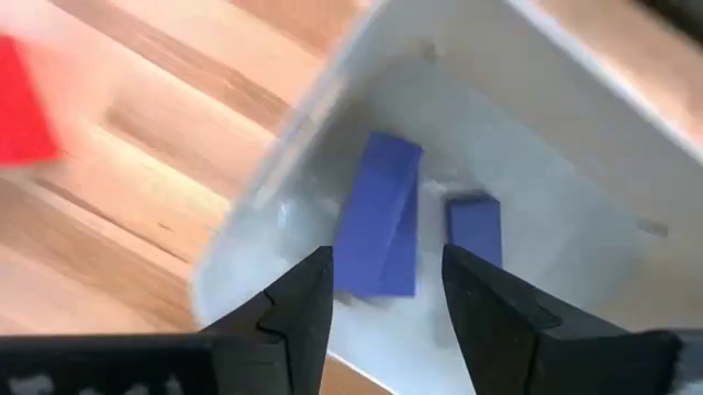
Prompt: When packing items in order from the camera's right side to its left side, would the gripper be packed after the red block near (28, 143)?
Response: no

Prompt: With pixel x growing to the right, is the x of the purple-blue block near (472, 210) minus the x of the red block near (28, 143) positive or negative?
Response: positive

